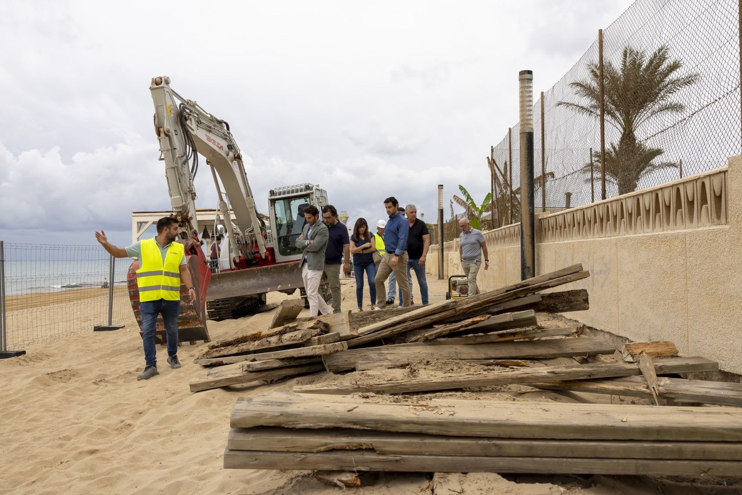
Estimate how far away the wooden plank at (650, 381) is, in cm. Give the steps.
Opposite edges: (641, 353), (658, 405)
Real size ≈ 37.2 cm
Size in pixels = √((658 − 641)² + (405 − 353)²) = 55 px
Focal length ≈ 540 px
Distance = focal length × real size / size in pixels = 540 × 37.2 / 55 = 365.2 cm
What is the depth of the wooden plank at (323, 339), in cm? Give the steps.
Opposite edges: (302, 343), (340, 337)
Real size ≈ 32.9 cm
Size in pixels = √((340 − 302)² + (343 − 337)²) = 38 px
Distance = focal length × real size / size in pixels = 540 × 32.9 / 38 = 467.5 cm
